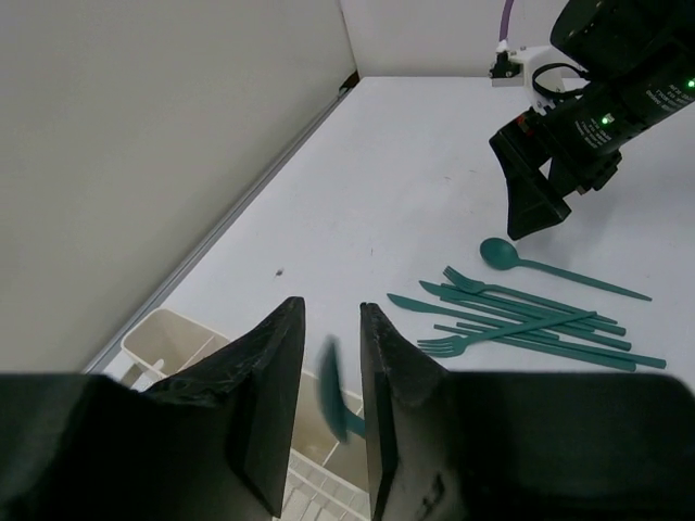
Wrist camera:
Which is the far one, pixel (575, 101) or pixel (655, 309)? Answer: Pixel (655, 309).
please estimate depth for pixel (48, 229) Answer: ~0.503 metres.
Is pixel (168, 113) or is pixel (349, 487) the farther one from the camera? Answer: Pixel (168, 113).
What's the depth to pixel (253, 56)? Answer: ~0.694 metres.
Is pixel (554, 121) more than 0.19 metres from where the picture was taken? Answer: Yes.
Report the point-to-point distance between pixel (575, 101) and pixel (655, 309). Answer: ~0.221 metres.
